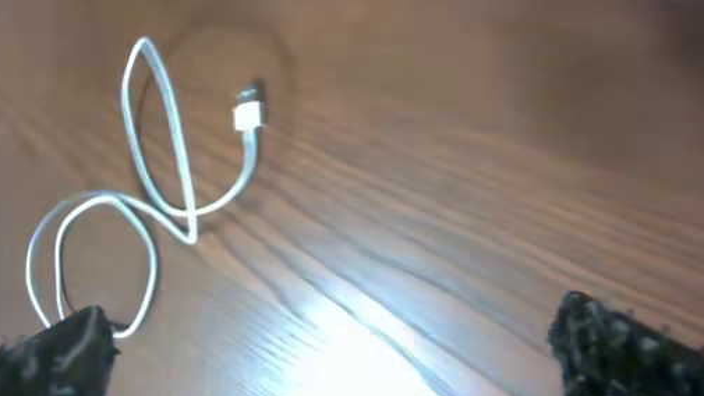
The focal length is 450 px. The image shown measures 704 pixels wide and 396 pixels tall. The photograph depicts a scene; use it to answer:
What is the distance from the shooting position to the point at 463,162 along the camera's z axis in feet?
0.696

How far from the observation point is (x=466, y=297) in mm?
213

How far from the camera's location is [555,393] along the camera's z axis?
20.1 cm

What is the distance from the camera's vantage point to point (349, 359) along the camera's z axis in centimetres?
23.6

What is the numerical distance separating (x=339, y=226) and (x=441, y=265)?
2.15 inches

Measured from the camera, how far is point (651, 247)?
18.6cm

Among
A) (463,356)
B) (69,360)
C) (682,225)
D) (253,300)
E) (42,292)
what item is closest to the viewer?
(69,360)

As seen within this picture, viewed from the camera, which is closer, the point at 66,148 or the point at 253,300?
the point at 253,300

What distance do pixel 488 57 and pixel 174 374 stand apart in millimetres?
258

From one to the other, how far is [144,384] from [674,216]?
0.306 meters

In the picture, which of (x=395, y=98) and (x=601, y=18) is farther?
(x=395, y=98)

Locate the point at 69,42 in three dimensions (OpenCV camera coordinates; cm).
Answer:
(-21.0, -11.5, 31.5)

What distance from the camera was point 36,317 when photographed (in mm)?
335

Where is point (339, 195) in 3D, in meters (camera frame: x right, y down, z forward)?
(-0.007, -0.001, 0.236)

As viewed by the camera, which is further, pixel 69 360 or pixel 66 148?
pixel 66 148

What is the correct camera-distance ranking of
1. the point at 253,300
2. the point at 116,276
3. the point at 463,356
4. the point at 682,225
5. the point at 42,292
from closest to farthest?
the point at 682,225 < the point at 463,356 < the point at 253,300 < the point at 116,276 < the point at 42,292

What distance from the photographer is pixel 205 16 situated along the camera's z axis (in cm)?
26.7

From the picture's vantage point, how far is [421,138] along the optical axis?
21.9 cm

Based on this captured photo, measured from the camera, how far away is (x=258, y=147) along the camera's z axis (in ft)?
0.833

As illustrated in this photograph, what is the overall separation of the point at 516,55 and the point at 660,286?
0.361ft

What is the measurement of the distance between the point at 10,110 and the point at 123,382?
23.5cm

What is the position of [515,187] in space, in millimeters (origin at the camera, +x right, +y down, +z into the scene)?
(71, -5, 204)

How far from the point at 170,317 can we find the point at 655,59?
286mm
